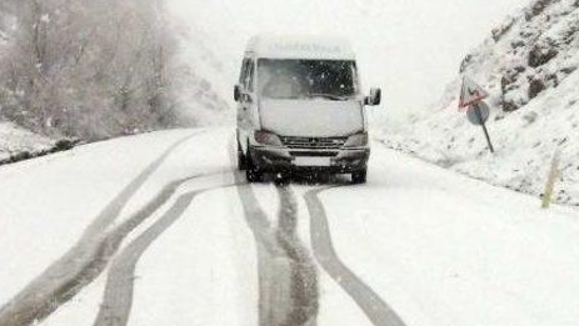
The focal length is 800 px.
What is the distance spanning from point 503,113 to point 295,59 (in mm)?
9080

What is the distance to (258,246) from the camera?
26.5 ft

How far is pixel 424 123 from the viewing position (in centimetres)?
2561

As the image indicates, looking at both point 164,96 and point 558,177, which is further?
point 164,96

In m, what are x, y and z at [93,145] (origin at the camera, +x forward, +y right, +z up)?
(20.91, -5.18, 0.46)

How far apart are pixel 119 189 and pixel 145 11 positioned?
37460mm

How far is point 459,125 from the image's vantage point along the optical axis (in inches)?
864

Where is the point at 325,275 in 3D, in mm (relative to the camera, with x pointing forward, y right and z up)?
(7010, 318, -986)

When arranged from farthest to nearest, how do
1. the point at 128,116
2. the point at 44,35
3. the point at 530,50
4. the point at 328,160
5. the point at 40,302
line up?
the point at 128,116 > the point at 44,35 > the point at 530,50 > the point at 328,160 > the point at 40,302

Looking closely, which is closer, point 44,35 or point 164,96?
point 44,35

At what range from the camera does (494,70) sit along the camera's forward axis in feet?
79.4

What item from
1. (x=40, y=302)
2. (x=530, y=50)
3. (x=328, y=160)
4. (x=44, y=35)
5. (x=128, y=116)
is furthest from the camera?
(x=128, y=116)

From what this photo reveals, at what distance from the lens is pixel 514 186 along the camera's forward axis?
14.2 metres

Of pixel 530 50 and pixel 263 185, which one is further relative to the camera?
pixel 530 50

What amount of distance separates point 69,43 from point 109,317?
27.3m

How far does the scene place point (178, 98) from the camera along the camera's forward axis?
4514 cm

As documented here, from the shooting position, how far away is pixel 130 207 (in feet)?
32.9

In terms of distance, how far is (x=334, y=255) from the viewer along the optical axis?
781 cm

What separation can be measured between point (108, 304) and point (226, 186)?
653 cm

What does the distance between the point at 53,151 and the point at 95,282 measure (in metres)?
15.4

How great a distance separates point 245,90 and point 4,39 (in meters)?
21.7

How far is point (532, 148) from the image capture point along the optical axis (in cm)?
1627

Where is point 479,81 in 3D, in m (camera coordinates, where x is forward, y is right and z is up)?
(25.30, 6.04, 2.58)
